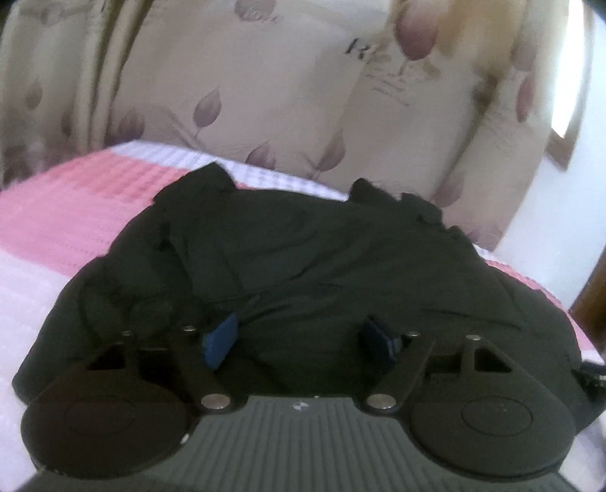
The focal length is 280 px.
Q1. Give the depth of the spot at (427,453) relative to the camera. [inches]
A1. roughly 1.6 inches

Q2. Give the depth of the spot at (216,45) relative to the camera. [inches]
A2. roughly 15.4 inches

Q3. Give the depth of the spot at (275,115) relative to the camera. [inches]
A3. roughly 18.3 inches

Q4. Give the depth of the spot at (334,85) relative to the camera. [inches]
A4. roughly 17.0 inches

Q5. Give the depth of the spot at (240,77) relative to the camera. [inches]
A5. roughly 16.9 inches

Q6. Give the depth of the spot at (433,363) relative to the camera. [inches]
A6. roughly 3.1 inches

